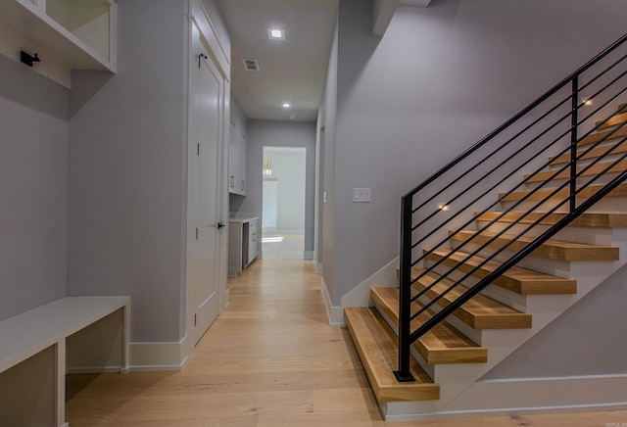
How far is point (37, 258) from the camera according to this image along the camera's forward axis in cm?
166

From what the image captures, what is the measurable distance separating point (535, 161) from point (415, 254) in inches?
58.9

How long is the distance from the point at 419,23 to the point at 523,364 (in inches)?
112

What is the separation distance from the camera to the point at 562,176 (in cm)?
241

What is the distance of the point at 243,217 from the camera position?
17.5 feet

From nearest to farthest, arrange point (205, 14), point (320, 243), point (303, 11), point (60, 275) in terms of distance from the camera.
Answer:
point (60, 275), point (205, 14), point (303, 11), point (320, 243)

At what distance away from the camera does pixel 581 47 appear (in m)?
2.77

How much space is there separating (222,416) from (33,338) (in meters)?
0.97

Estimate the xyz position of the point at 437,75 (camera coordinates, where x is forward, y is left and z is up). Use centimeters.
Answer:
(269, -117, 130)

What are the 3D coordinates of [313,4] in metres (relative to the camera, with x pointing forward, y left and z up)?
(2.61, 0.00, 1.92)

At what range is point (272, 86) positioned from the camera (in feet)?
14.4

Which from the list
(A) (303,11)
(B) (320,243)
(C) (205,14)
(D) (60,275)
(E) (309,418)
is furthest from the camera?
(B) (320,243)

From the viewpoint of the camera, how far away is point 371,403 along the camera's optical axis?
64.4 inches

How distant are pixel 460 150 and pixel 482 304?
5.08 ft

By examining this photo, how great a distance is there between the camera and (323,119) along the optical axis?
4.02 metres

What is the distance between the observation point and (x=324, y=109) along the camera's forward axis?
12.5 ft

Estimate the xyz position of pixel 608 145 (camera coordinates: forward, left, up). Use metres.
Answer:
(2.32, -2.41, 0.55)

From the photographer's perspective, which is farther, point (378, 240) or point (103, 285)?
point (378, 240)

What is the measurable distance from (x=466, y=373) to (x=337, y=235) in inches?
56.0

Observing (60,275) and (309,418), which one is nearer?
(309,418)

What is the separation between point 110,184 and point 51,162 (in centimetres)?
32

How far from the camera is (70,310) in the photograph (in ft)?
5.37

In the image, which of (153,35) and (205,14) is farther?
(205,14)
